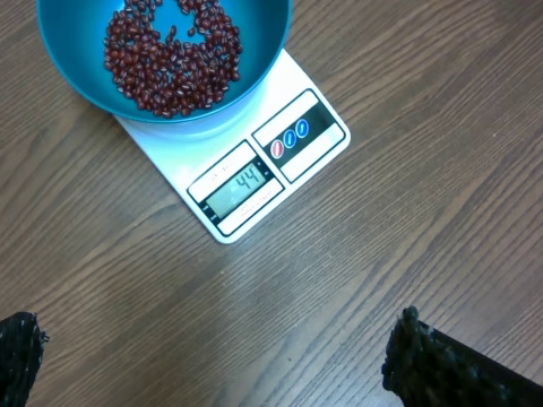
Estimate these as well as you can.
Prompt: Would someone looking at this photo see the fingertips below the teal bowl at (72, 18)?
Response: yes

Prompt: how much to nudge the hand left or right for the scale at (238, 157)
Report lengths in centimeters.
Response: 1.5 cm right

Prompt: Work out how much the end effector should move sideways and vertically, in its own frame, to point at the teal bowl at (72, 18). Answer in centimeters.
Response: 10.8 cm left and 7.7 cm up

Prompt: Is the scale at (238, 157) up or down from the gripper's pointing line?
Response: down

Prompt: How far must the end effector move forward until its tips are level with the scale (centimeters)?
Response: about 22.9 cm

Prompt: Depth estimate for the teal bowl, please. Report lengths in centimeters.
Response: about 26.7 cm

